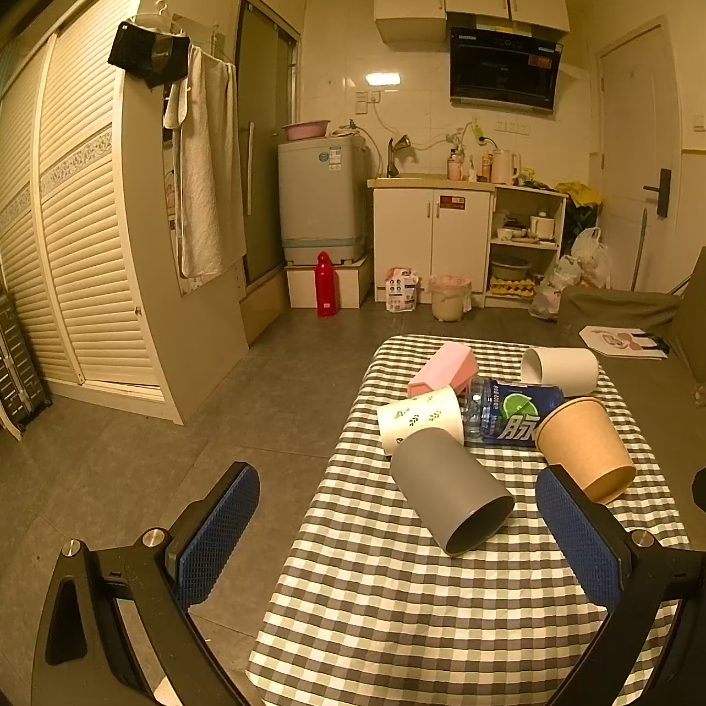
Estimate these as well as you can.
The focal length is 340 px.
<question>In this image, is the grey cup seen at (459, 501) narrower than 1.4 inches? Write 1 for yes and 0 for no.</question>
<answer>0</answer>
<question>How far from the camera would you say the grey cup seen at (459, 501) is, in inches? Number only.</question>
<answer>9.2</answer>
